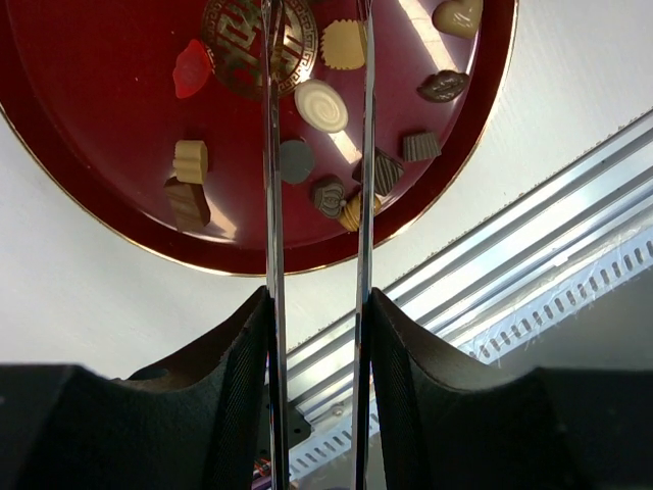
If you push the plate near 101,219 toward the centre of the photo, on which side of it are you, right or left?
A: right
B: left
B: left

If each half of the frame held a separate inventory, which half's inventory, left or right, would contain the plate near 101,219?
A: right
B: left
B: left

